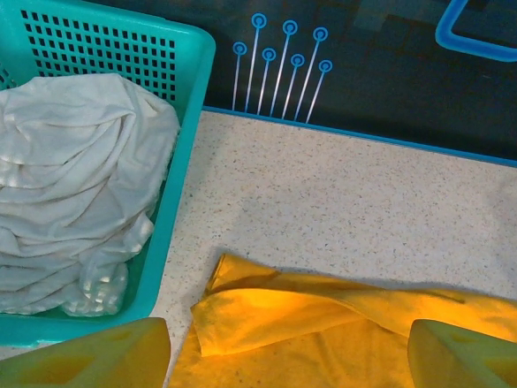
the teal basket at column 190, row 106 offset from the gripper tips along pointing direction	26.7 cm.
offset from gripper axis to the teal basket at column 190, row 106	9.4 cm left, 1.4 cm up.
